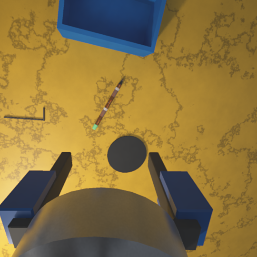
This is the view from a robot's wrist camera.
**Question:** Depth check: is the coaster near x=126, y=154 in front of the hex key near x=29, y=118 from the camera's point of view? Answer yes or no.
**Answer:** no

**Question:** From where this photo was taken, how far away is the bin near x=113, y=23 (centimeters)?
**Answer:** 31.8cm

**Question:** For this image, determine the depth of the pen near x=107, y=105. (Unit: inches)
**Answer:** 14.0in

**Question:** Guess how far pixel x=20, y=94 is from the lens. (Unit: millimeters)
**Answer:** 317mm

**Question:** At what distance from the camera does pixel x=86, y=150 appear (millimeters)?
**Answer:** 385mm

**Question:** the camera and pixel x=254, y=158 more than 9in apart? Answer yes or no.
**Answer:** yes

